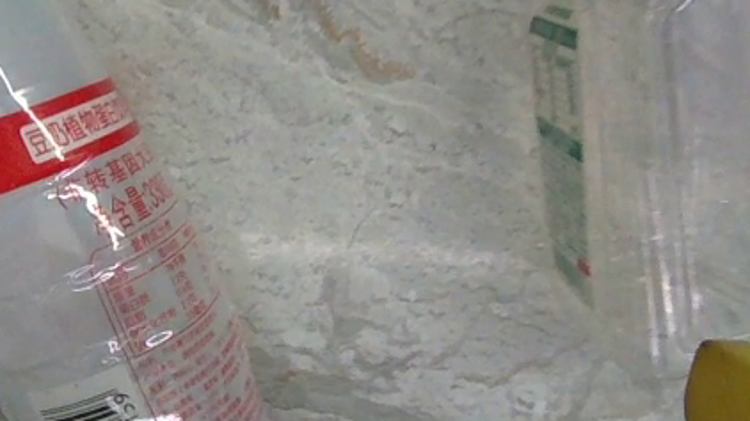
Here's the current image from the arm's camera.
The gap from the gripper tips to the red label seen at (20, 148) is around 8.0 centimetres.
